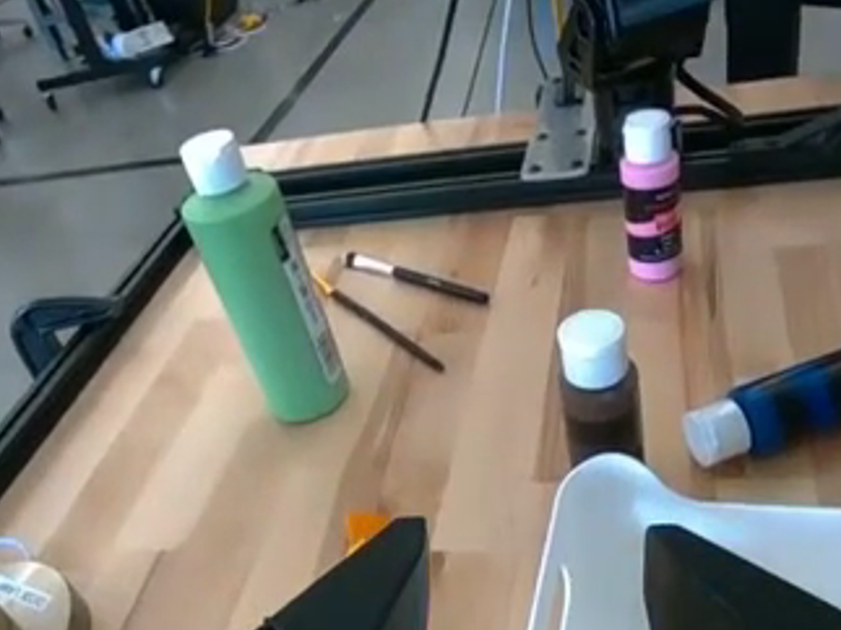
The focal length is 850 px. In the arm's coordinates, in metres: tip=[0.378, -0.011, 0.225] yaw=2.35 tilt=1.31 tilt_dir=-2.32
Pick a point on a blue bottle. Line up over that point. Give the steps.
Blue bottle: pixel (808, 399)
Where the gripper would land: below the picture
Gap right in the picture ~ 0.123 m
Gap up in the picture ~ 0.237 m
Picture right, in the arm's axes = (cos(yaw), sin(yaw)) = (cos(2.35), sin(2.35)) = (-0.703, 0.711)
Picture up, in the arm's axes = (-sin(yaw), cos(yaw)) = (-0.711, -0.703)
Move = gap right * picture right + gap up * picture up = 0.123 * (-0.703, 0.711) + 0.237 * (-0.711, -0.703) = (-0.255, -0.079) m
Target = tip + move = (0.378, -0.011) + (-0.255, -0.079) = (0.123, -0.090) m
Length of the move = sqrt((-0.255)**2 + (-0.079)**2) = 0.267 m
Lined up to begin with (within 0.02 m)? 0.267 >= 0.02, so no
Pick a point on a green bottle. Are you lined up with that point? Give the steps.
Green bottle: pixel (235, 217)
Where the gripper would land: below the picture
Gap right in the picture ~ -0.131 m
Gap up in the picture ~ 0.306 m
Picture right, in the arm's axes = (cos(yaw), sin(yaw)) = (cos(2.35), sin(2.35)) = (-0.703, 0.711)
Picture up, in the arm's axes = (-sin(yaw), cos(yaw)) = (-0.711, -0.703)
Move = gap right * picture right + gap up * picture up = -0.131 * (-0.703, 0.711) + 0.306 * (-0.711, -0.703) = (-0.125, -0.308) m
Target = tip + move = (0.378, -0.011) + (-0.125, -0.308) = (0.253, -0.319) m
Length of the move = sqrt((-0.125)**2 + (-0.308)**2) = 0.332 m
Lined up (within 0.02 m)? 0.332 >= 0.02, so no
